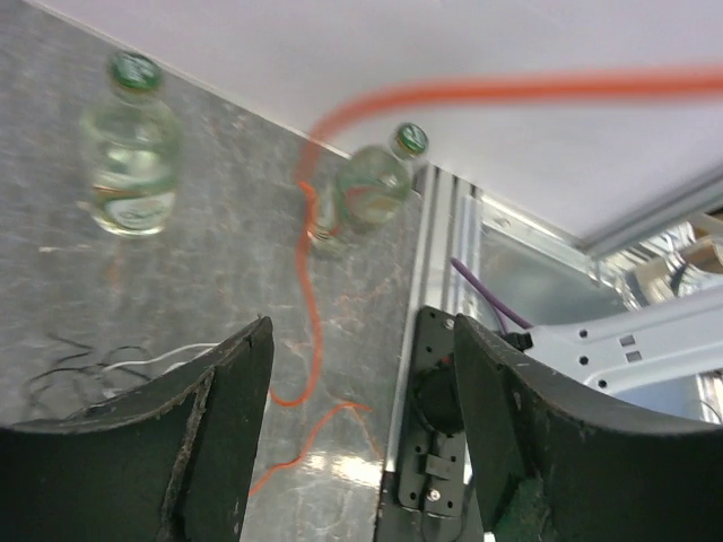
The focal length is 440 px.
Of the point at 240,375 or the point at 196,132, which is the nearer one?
the point at 240,375

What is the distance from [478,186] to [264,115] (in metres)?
0.300

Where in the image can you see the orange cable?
(316, 330)

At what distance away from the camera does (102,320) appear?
0.346m

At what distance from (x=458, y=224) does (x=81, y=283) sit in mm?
416

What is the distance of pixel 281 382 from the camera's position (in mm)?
390

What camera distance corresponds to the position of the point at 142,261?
0.378 meters

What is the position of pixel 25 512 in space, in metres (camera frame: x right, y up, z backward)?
(-0.036, -0.025, -0.047)

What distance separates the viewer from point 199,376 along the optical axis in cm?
9.4

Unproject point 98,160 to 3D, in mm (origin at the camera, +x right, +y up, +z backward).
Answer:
(-181, 75, -294)

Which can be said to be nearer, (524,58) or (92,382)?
(92,382)

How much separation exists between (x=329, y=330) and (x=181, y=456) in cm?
35.7

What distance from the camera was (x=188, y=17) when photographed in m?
0.461

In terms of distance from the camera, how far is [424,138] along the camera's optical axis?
342mm

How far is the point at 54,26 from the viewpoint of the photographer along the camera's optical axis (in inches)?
16.87

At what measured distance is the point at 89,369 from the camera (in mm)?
329

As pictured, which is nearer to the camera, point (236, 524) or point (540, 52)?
point (236, 524)

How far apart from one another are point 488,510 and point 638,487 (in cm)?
6.4
